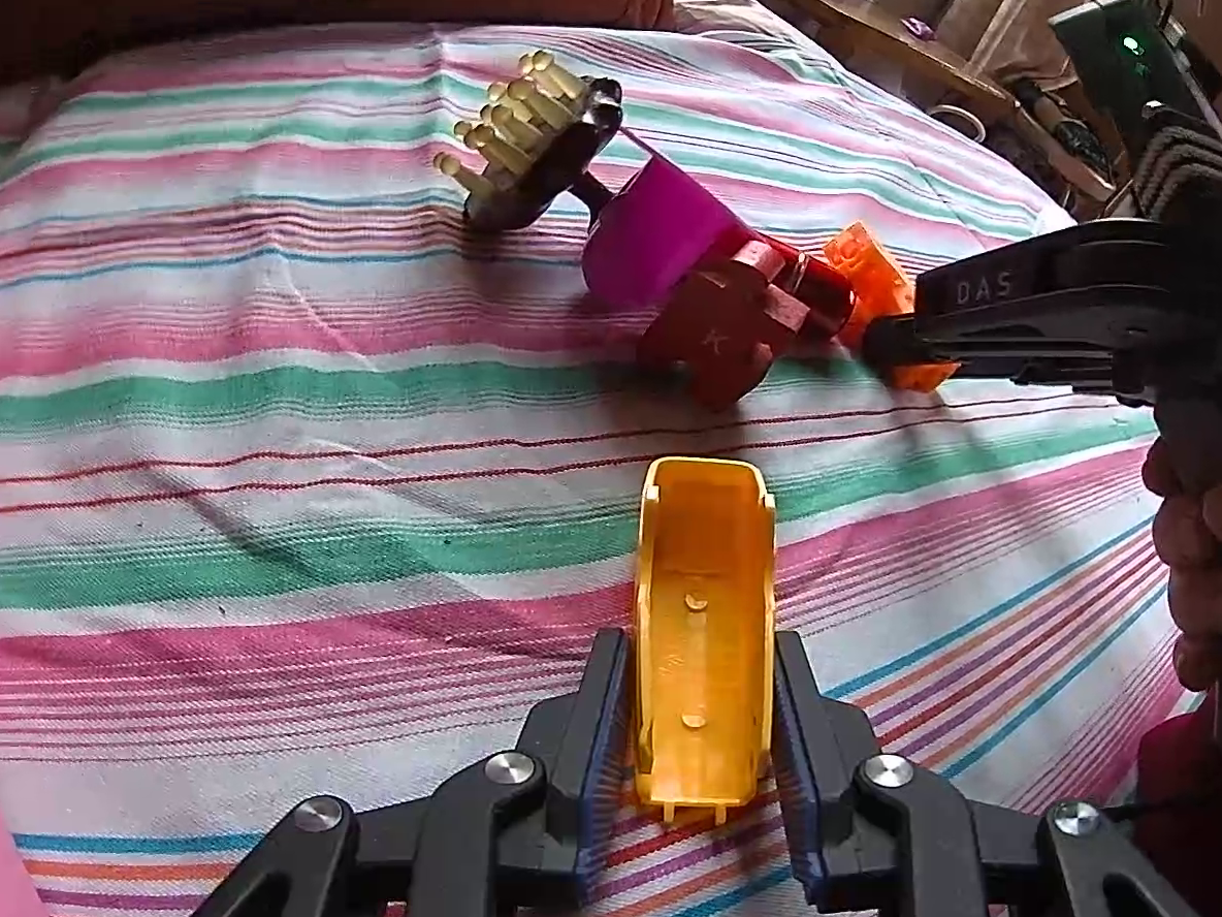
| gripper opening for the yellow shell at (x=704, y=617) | 26 mm |
